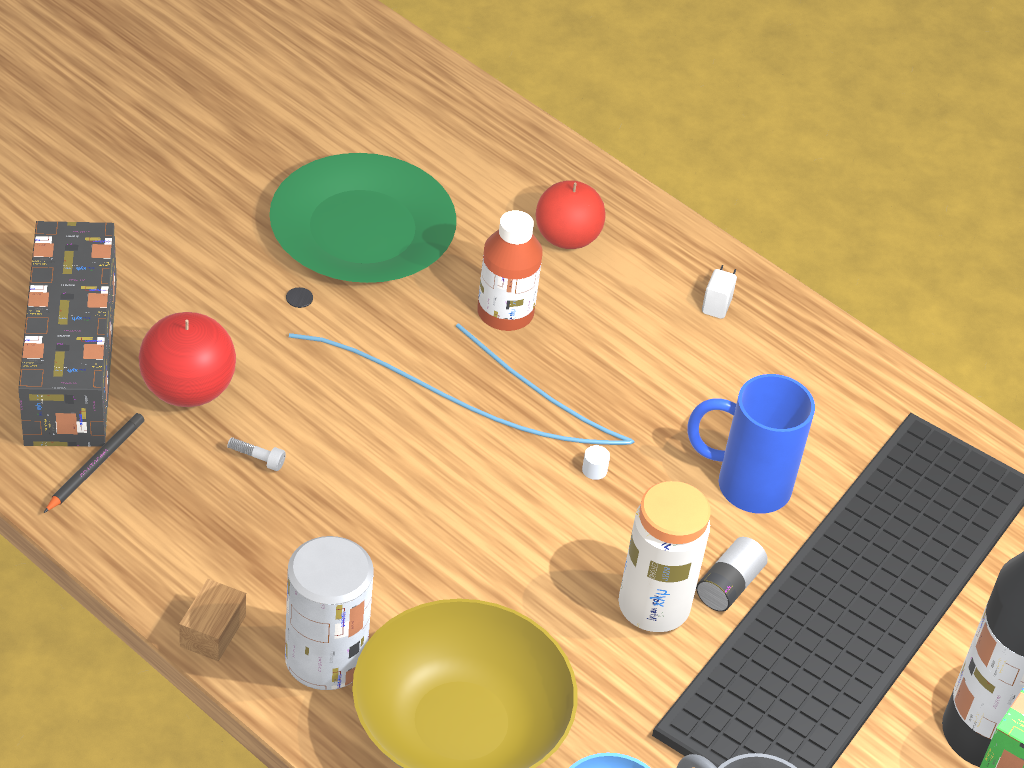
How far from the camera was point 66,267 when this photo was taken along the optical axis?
2.076 meters

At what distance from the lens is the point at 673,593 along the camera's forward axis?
1.914 m

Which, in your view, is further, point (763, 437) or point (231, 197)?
point (231, 197)

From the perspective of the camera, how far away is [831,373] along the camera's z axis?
2.176m

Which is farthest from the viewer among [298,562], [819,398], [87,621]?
[87,621]

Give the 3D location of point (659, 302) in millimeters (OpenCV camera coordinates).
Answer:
(138, -76, 2218)

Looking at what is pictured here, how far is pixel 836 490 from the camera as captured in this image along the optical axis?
2081 mm

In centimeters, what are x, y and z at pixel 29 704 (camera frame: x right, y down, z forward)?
(-52.6, 34.9, 257.8)

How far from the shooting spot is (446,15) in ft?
11.272

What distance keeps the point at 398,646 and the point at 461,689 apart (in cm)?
6.2

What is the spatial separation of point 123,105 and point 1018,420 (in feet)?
4.136

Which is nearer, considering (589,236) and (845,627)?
(845,627)

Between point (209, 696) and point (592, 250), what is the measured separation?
0.620m

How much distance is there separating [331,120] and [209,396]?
1.356 feet

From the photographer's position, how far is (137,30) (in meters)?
2.413

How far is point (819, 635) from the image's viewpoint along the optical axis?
6.407 feet

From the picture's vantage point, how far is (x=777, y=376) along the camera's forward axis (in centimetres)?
201.8

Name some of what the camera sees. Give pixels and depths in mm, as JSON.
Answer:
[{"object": "bottle", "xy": [510, 273], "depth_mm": 2121}, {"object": "coin", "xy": [299, 297], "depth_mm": 2177}]
